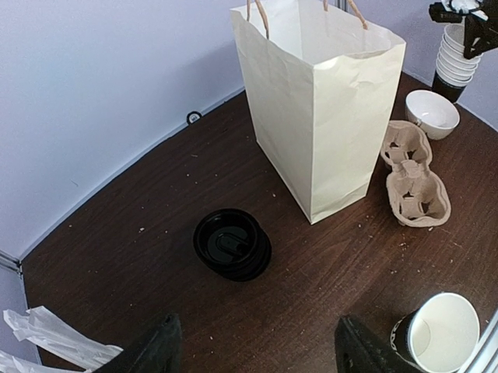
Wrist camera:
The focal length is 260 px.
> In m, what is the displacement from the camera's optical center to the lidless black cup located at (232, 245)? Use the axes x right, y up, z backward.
-0.032, -0.068, -0.344
